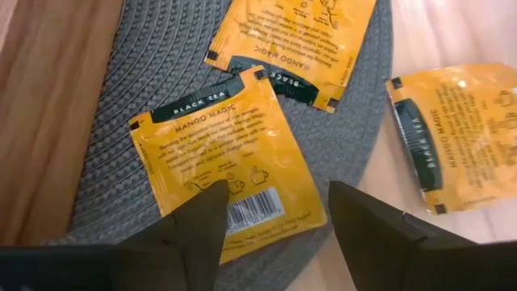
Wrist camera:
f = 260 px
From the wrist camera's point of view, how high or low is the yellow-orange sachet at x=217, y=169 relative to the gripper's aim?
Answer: 0.3 inches up
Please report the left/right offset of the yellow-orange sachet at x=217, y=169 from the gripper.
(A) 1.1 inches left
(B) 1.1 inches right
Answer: (A) 1.1 inches left
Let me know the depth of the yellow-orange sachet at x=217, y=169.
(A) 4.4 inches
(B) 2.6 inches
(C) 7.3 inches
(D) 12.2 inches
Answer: (A) 4.4 inches
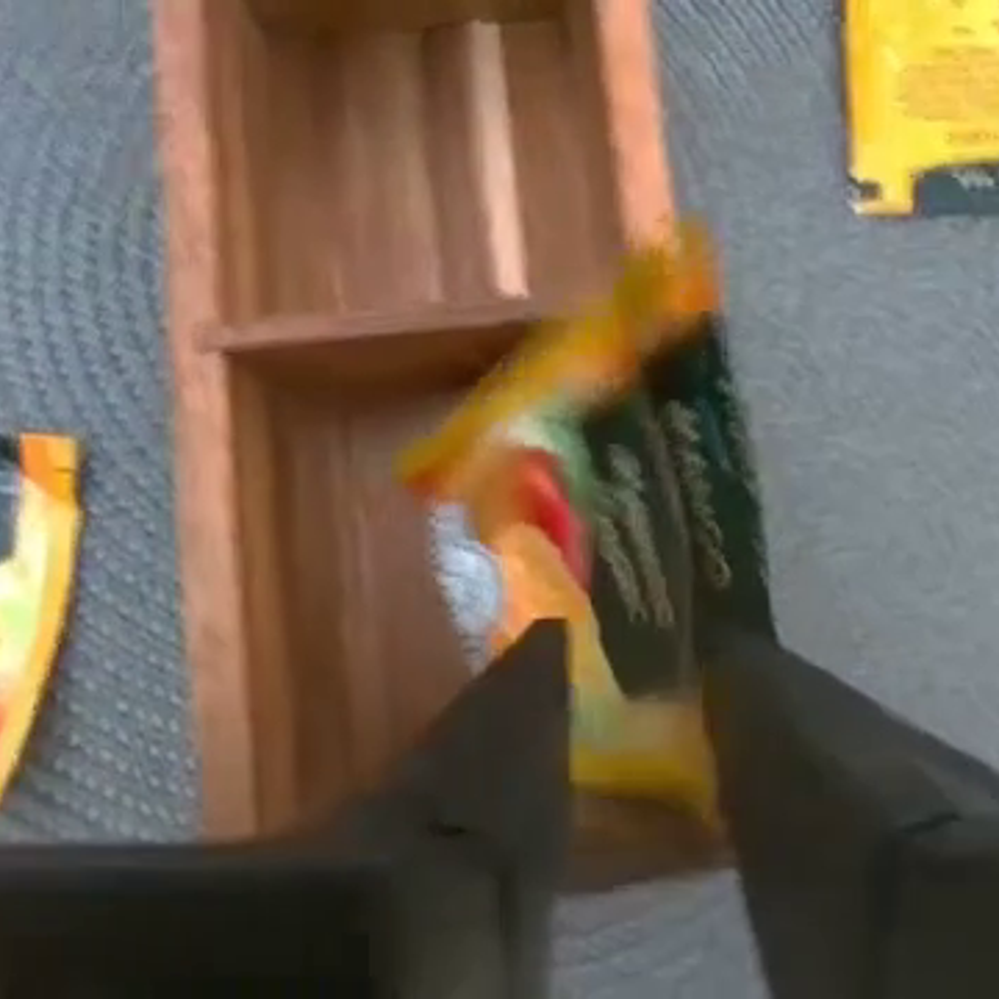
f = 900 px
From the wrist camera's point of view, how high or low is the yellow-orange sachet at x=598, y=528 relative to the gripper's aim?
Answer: 0.3 inches up
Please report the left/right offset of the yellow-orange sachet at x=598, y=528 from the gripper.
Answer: 0.2 inches left
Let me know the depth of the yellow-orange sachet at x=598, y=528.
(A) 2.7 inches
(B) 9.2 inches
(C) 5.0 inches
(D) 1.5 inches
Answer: (C) 5.0 inches
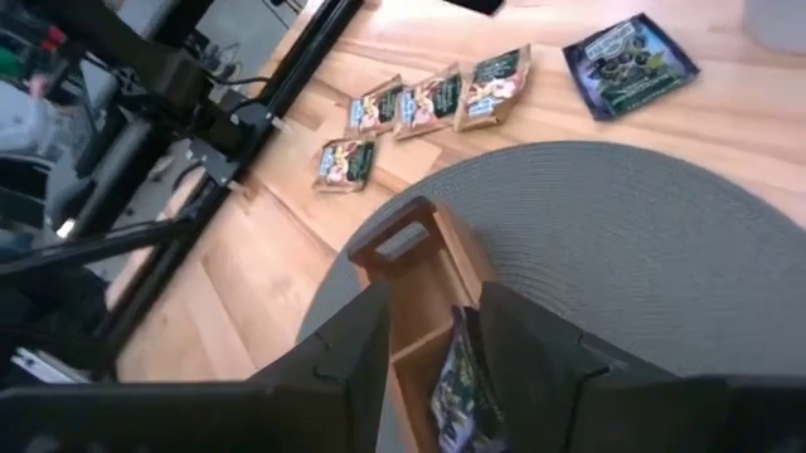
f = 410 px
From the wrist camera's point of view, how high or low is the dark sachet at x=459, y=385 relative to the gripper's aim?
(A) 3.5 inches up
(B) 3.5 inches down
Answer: (B) 3.5 inches down
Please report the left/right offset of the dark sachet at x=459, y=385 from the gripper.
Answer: 0.8 inches right
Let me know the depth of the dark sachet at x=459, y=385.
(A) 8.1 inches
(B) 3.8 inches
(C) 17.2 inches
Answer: (A) 8.1 inches
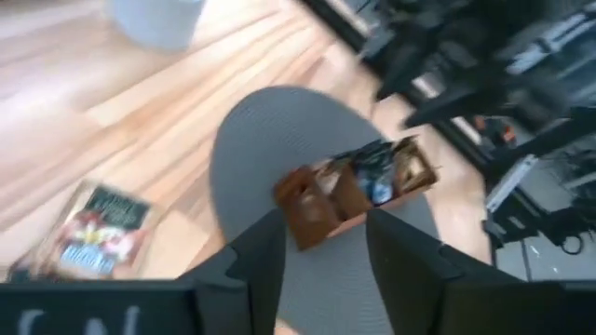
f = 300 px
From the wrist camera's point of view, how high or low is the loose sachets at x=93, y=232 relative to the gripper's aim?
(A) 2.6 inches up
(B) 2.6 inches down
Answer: (B) 2.6 inches down
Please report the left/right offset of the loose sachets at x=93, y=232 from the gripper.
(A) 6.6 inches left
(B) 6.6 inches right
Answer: (A) 6.6 inches left
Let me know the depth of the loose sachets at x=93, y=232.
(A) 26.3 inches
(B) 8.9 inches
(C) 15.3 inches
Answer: (B) 8.9 inches
